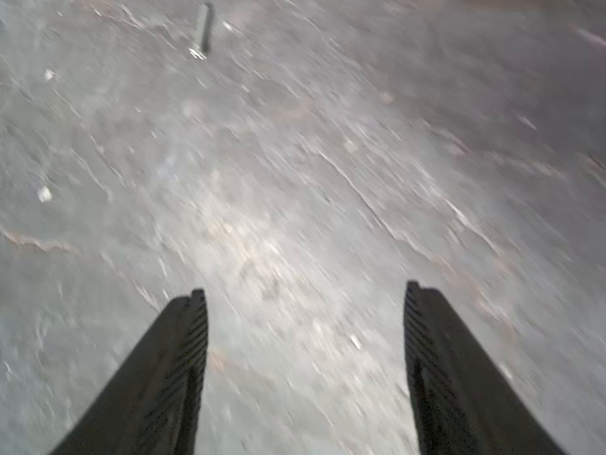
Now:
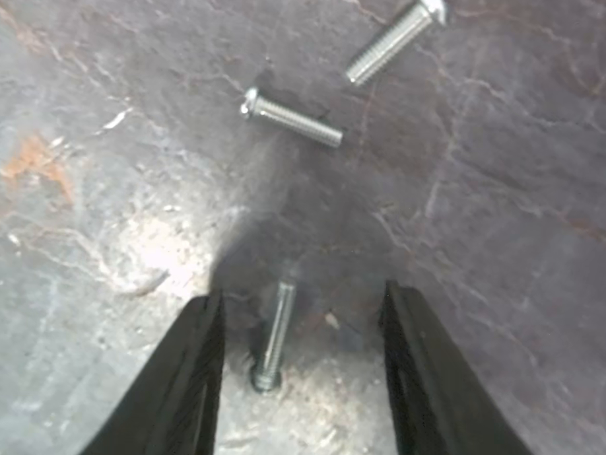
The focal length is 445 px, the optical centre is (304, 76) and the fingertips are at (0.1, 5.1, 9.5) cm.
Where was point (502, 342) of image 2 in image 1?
[304, 24]
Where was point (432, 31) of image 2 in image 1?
out of view
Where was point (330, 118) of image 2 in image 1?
out of view
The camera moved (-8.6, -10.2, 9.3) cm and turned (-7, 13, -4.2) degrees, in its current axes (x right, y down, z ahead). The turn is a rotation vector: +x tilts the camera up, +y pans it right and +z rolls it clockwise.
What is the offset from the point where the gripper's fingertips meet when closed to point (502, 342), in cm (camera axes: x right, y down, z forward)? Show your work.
In image 1: (304, 24)
Lens distortion: small
Corrected for the turn = (304, 24) rotated by (7, -13, 4.2) degrees = (206, -38)
Parallax in y = -38 - 342 = -380 px
Pixels from centre = -38 - 76 = -114 px
Depth = (focal length · move down - pixels from centre · move ahead) / parallax = (445 · (-10.2) - (-114) · 9.3) / (-380) = (-4539 - (-1060.2)) / (-380) = -3478.8 / (-380) = 9.2 cm
Right of the camera ≈ 4.1 cm
Down from the camera ≈ 5.1 cm
Offset = (right, down, depth) - fingertips = (4.1, 5.1, 9.2) - (0.1, 5.1, 9.5) = (4.0, 0.0, -0.3) cm
Between the fingers? maybe
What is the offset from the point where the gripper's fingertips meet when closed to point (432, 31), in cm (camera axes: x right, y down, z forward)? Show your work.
In image 1: out of view, so can't triangulate
Depth ≈ 9.4 cm
Right of the camera = (x - centre x) · depth / focal length = (432 - 304) · 9.4 / 445 = 2.7 cm
Down from the camera = (y - centre y) · depth / focal length = (31 - 76) · 9.4 / 445 = -1.0 cm
Offset = (right, down, depth) - fingertips = (2.7, -1.0, 9.4) - (0.1, 5.1, 9.5) = (2.6, -6.1, -0.1) cm
Between the fingers? no
